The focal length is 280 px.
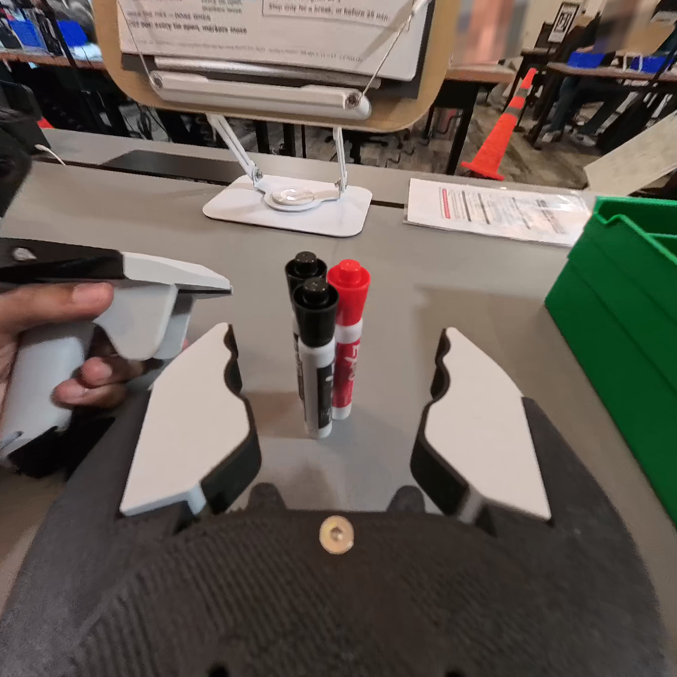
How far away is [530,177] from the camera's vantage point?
8.757 ft

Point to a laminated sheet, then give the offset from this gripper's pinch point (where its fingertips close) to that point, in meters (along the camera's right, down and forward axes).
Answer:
(494,212), offset (0.242, -0.187, 0.293)

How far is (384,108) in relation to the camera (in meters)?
0.267

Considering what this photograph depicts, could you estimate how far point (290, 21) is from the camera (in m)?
0.243

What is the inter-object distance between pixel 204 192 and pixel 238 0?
0.242 m

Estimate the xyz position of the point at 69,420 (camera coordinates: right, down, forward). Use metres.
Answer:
(-0.163, 0.050, 0.173)

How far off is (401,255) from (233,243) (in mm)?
206

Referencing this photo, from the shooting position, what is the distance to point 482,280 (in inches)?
12.60

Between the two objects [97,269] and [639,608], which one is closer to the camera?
[639,608]

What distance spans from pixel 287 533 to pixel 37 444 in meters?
0.189

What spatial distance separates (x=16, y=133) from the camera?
0.487 metres

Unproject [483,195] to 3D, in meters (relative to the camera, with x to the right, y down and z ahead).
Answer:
(0.248, -0.244, 0.484)

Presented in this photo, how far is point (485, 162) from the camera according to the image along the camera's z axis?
2.457 meters

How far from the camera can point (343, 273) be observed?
116mm

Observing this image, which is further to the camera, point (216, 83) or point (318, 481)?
point (216, 83)

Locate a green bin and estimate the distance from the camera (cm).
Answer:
(622, 322), 20.1 cm

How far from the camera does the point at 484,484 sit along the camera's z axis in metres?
0.063

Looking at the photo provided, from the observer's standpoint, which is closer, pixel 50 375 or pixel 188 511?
pixel 188 511

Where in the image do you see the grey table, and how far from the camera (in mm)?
(439, 278), 320 mm

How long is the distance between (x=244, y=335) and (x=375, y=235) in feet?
0.751
